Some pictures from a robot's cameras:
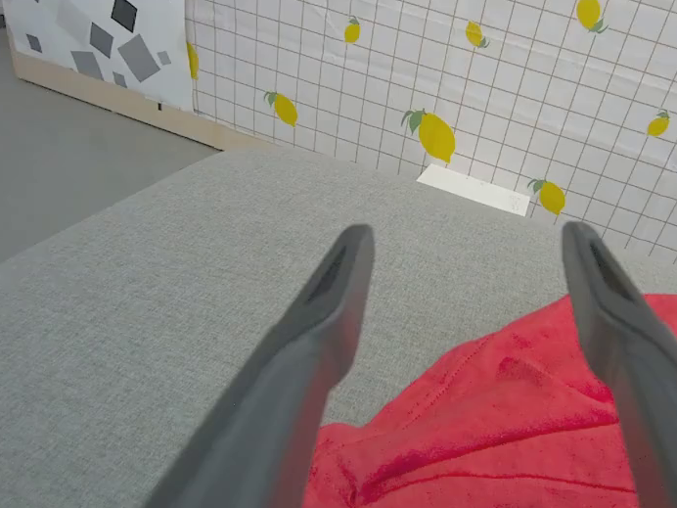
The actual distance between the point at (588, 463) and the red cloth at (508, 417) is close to 3.8 centimeters.
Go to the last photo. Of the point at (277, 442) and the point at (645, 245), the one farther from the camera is the point at (645, 245).
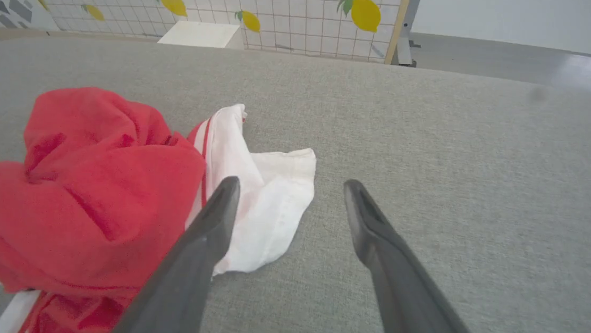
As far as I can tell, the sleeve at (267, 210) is 17.1 centimeters from the camera.
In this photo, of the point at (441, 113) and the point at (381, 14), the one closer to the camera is the point at (441, 113).
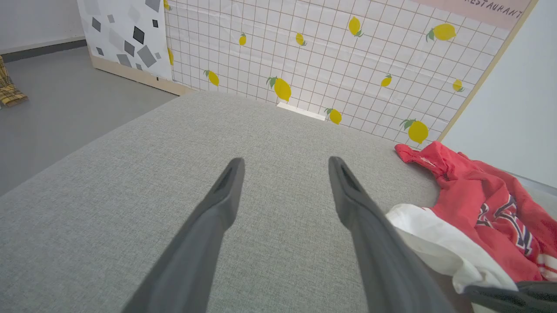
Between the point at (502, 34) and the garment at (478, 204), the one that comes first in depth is the garment at (478, 204).
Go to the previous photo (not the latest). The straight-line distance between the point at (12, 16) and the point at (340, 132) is 151.0 centimeters.
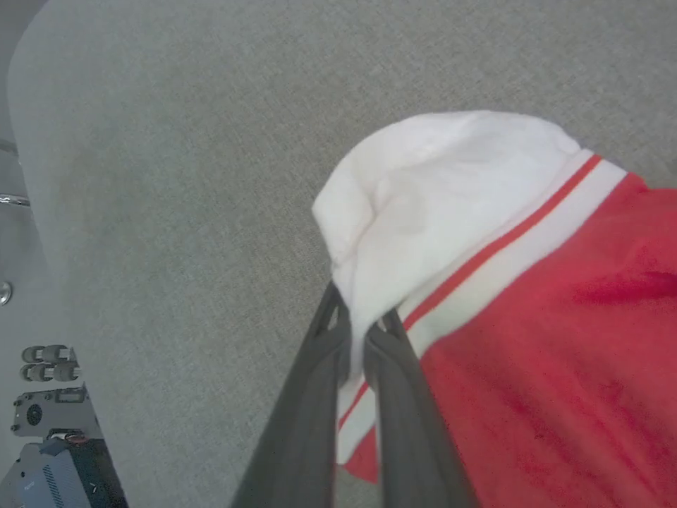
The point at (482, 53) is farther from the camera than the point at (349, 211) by 5.1 centimeters.
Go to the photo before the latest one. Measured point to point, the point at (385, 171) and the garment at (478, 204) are 11.1 centimeters apart.
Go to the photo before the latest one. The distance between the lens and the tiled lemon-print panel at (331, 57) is 80.5 centimeters.
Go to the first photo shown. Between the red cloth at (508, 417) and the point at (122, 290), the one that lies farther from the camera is the point at (122, 290).
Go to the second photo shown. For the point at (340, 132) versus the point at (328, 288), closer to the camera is the point at (328, 288).
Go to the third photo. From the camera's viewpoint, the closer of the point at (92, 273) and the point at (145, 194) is the point at (92, 273).
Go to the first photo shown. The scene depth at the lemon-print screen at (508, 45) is 76.7 centimeters.
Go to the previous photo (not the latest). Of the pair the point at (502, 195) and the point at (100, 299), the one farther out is the point at (502, 195).
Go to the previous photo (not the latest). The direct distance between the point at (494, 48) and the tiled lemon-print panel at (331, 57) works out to 52.0 centimeters.
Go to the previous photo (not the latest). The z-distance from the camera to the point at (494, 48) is 64.3 centimeters.
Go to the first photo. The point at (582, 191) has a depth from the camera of 84.0 centimeters.
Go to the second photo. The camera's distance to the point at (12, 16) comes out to 94.4 centimeters.
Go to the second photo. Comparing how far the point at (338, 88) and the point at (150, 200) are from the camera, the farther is the point at (338, 88).
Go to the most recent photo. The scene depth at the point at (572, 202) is 13.1 centimeters.
